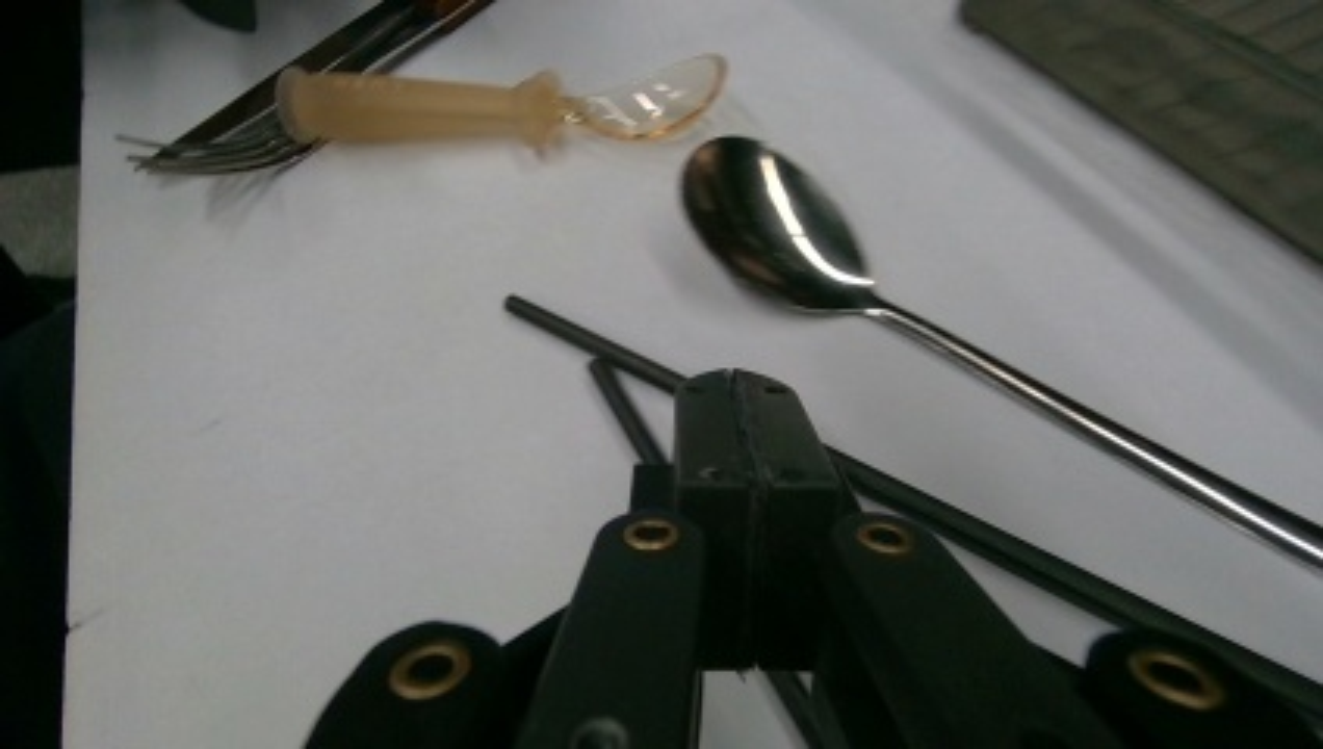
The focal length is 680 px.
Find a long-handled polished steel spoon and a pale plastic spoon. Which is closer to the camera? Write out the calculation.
Long-handled polished steel spoon: at (769, 226), depth ≈ 14.8 cm
Pale plastic spoon: at (332, 104), depth ≈ 18.8 cm
Comparison: 14.8 < 18.8
Closer to the camera: long-handled polished steel spoon
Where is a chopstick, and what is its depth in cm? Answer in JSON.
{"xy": [1040, 569], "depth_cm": 11.8}
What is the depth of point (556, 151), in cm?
19.1
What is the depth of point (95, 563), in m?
0.139
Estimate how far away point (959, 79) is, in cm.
19.0
